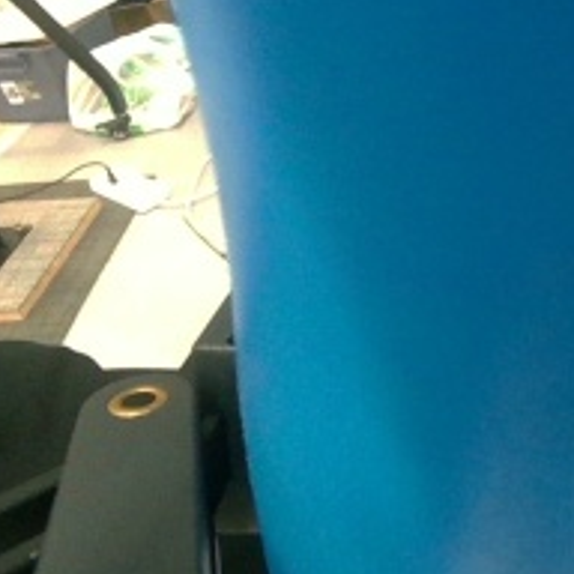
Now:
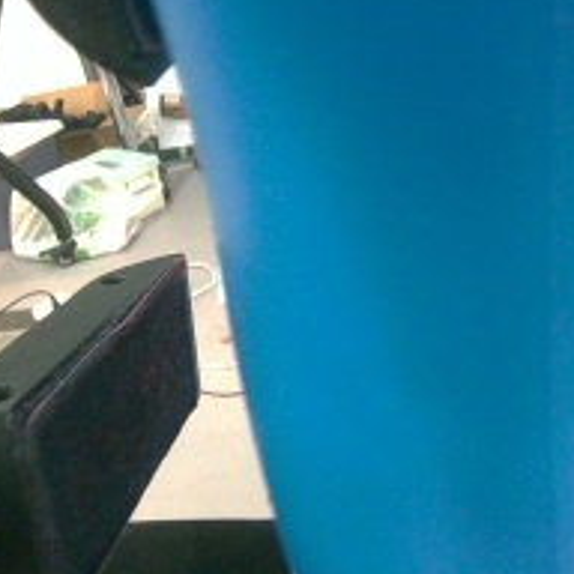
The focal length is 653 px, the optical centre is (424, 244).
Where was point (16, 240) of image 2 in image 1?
[73, 112]
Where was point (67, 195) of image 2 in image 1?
[121, 69]
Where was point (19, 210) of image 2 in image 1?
[76, 82]
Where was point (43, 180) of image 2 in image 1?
[98, 53]
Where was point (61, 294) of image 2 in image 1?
[116, 167]
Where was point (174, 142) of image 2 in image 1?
hidden
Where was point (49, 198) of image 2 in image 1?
[104, 71]
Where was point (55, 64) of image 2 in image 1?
out of view
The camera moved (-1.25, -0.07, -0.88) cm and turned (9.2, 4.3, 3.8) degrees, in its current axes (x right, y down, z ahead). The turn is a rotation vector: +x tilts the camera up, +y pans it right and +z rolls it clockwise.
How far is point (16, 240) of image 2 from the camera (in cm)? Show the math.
Match in image 1: (73, 112)
Lens distortion: small
Without the rotation = (73, 112) rotated by (-9.2, -4.3, -3.8) degrees = (9, 241)
Shift in x = 9 - 16 = -7 px, too small to triangulate
Depth by eye ~ 219.6 cm
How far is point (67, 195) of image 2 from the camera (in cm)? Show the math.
Match in image 1: (121, 69)
Lens distortion: small
Without the rotation = (121, 69) rotated by (-9.2, -4.3, -3.8) degrees = (61, 195)
Shift in x = 61 - 67 = -6 px, too small to triangulate
Depth by eye ~ 222.6 cm
